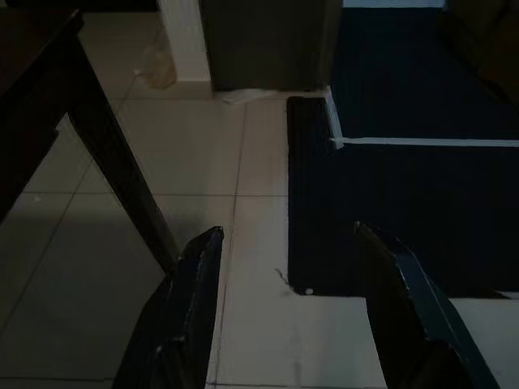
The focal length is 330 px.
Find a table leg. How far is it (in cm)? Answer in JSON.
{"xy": [92, 117], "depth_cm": 41.4}
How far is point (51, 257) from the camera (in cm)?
87.9
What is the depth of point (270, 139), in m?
1.183
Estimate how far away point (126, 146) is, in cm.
50.2
